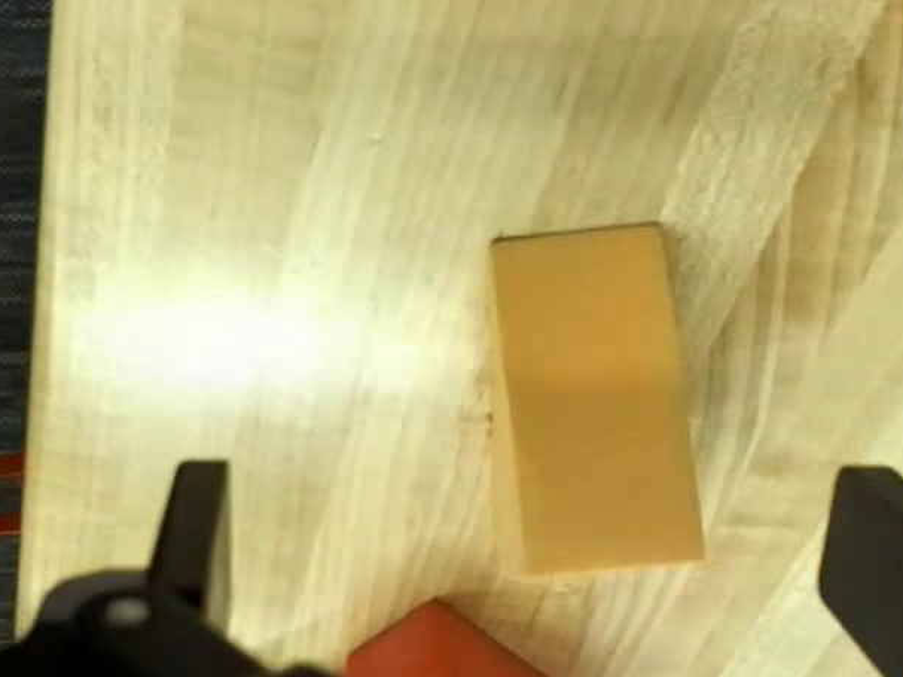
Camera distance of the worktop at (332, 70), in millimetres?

220

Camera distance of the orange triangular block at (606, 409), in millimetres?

232

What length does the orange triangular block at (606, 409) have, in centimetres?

7.3

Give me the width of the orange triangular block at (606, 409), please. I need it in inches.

1.6

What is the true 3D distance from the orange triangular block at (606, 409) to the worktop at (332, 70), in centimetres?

9.1

